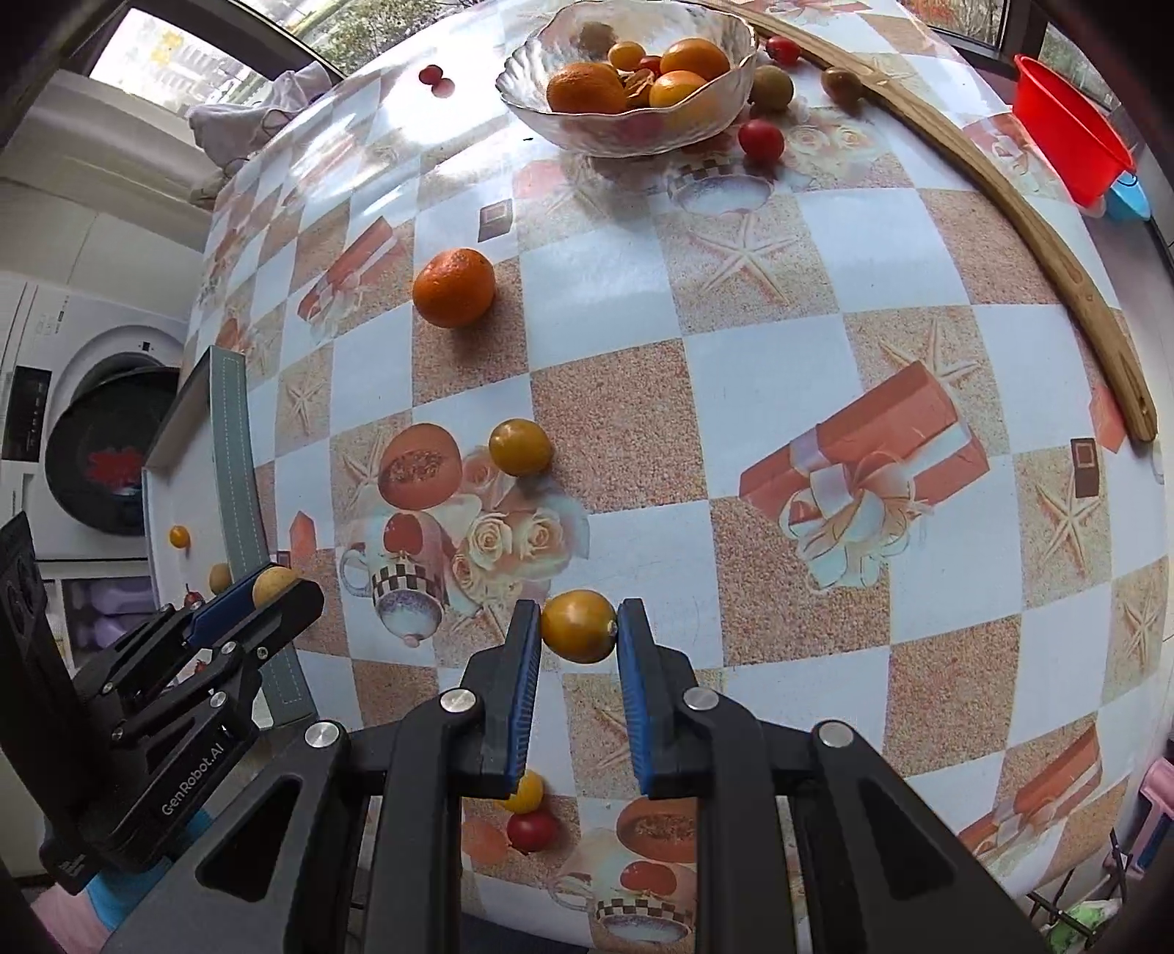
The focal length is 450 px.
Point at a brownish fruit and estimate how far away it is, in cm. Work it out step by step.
Location: (577, 617)
Opposite edges: (578, 590), (578, 663)
Size in pixels = 663 − 590 = 73 px
Actual size ≈ 2.0 cm
Depth = focal length × actual size ÷ size in pixels = 450 × 2.0 ÷ 73 = 12.3 cm
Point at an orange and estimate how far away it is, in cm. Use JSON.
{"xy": [454, 289], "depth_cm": 17.0}
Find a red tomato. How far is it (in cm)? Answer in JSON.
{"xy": [760, 137], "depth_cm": 13.7}
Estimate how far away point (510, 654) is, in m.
0.096
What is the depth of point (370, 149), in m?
0.250
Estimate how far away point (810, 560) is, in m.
0.146
